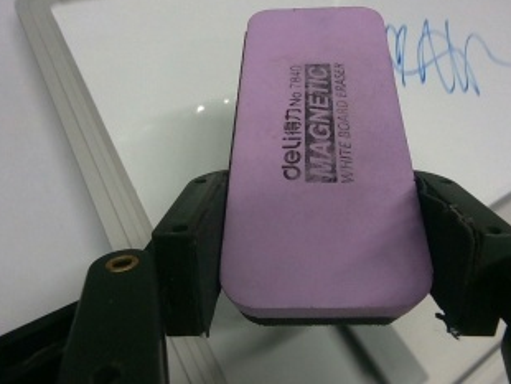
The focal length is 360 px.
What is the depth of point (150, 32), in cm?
21.9
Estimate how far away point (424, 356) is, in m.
0.14
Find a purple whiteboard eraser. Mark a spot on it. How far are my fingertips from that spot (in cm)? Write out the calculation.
Where the fingertips would meet: pixel (315, 210), depth ≈ 11.4 cm
Purple whiteboard eraser: pixel (327, 259), depth ≈ 8.2 cm
Forward = object depth − fingertip depth = 8.2 − 11.4 = -3.2 cm
Right of the fingertips ≈ 0.0 cm
Down from the fingertips ≈ 0.9 cm
Total distance = √(forward² + right² + down²) = √((-3.2)² + 0.0² + 0.9²) = 3.3 cm
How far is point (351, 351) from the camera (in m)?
0.14
